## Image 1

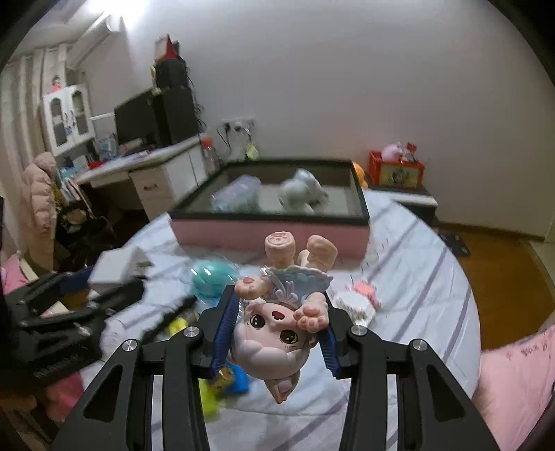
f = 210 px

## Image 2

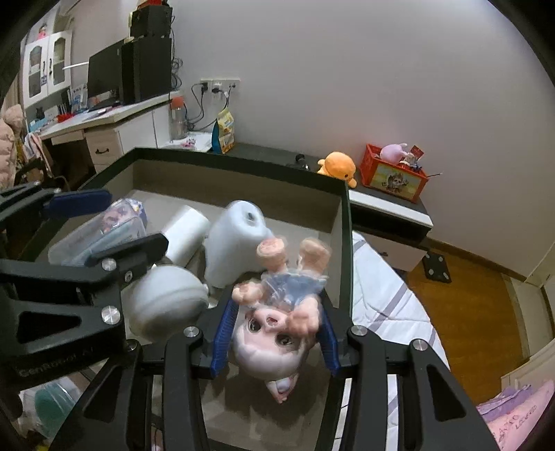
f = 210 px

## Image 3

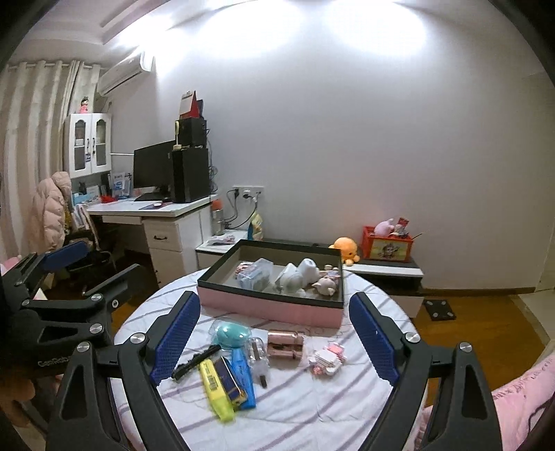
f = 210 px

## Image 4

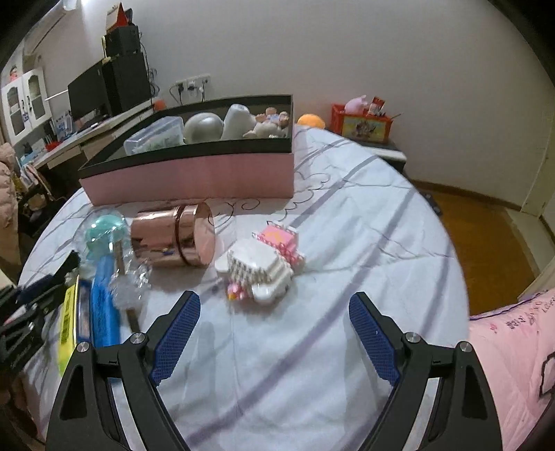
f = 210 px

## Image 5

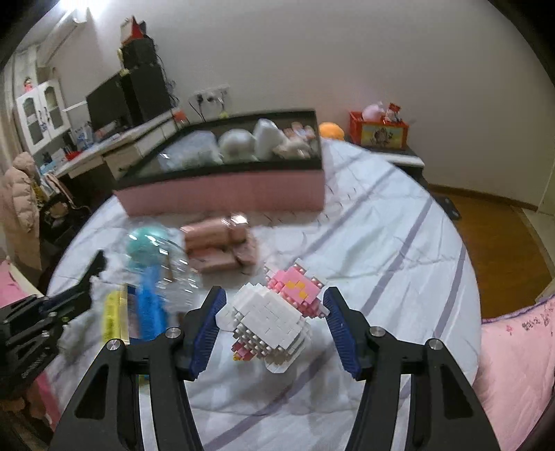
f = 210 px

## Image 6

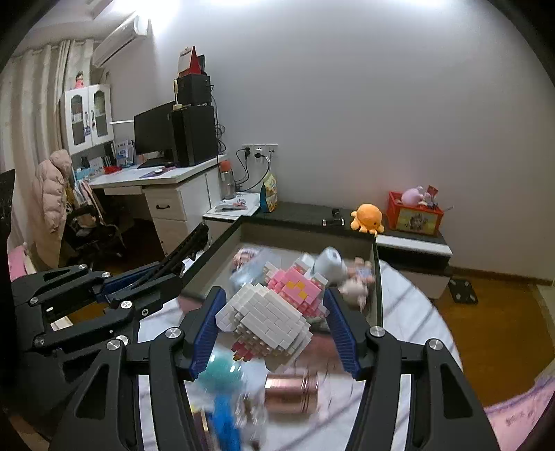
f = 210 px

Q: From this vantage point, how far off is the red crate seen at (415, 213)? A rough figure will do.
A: 973 mm
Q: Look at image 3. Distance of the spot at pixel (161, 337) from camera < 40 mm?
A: no
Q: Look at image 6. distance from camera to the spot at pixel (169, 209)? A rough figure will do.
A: 1070 mm
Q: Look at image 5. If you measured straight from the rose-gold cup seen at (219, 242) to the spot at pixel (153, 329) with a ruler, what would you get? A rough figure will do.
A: 83 mm
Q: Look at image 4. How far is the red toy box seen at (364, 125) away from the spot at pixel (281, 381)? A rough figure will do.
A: 1192 mm
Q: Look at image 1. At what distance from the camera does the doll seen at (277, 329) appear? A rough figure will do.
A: 86 mm
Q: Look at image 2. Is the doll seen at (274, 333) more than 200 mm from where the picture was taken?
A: no
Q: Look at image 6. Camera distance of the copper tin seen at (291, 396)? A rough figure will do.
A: 162 mm
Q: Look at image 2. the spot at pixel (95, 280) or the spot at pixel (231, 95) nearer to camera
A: the spot at pixel (95, 280)
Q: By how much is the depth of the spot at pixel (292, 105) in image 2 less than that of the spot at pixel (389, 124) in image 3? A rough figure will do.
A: 180 mm
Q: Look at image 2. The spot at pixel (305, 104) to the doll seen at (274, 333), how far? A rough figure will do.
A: 1109 mm
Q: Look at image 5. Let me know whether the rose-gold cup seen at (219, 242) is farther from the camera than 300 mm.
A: no
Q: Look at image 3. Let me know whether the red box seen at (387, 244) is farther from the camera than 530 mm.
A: yes
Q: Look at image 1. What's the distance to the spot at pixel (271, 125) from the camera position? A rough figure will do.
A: 1228 mm
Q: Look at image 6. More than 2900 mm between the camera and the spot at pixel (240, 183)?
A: no
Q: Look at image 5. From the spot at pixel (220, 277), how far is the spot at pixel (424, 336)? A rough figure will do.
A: 162 mm
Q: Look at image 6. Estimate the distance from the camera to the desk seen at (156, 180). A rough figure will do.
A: 996 mm
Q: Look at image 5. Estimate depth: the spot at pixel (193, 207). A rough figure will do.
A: 236 mm
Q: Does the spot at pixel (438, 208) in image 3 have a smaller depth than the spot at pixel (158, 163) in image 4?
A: no
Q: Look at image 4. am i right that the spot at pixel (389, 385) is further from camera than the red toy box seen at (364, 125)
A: no
